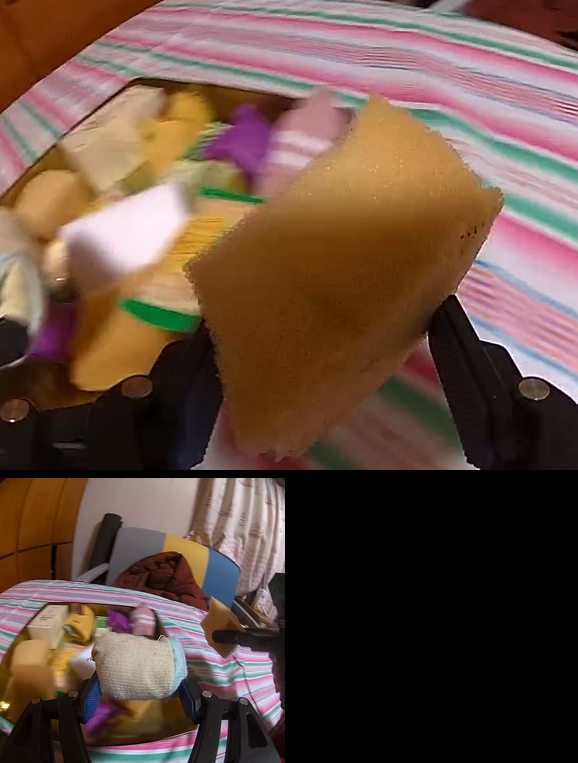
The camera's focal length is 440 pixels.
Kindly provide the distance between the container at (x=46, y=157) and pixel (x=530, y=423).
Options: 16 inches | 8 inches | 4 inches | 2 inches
16 inches
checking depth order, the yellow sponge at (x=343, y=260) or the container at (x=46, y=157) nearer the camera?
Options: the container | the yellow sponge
the yellow sponge
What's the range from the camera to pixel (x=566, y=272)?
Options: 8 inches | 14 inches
8 inches
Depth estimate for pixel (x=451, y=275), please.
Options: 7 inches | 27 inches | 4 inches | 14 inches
4 inches
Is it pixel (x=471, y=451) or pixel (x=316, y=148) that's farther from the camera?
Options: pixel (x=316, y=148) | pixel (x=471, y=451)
pixel (x=316, y=148)
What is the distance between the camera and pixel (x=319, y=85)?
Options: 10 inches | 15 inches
15 inches
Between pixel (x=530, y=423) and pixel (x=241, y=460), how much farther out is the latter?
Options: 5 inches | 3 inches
5 inches
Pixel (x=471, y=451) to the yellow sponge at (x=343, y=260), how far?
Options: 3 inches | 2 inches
2 inches
